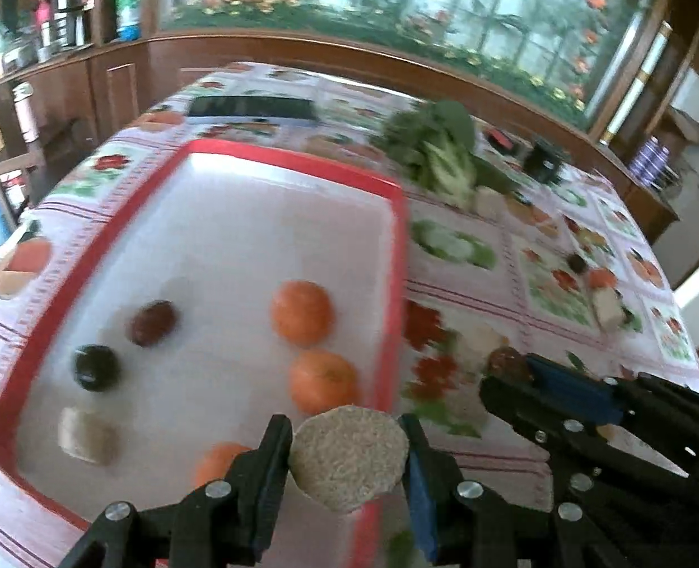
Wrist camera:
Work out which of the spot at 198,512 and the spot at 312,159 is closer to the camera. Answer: spot at 198,512
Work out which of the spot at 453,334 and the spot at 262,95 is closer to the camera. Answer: spot at 453,334
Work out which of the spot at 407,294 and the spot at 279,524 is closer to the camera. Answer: spot at 279,524
